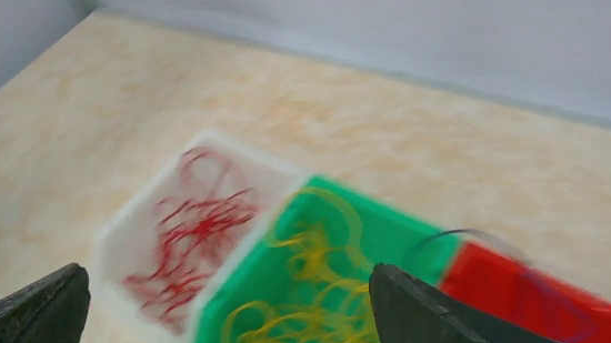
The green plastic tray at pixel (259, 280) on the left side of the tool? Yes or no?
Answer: No
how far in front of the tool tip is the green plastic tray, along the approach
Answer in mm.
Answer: 106 millimetres
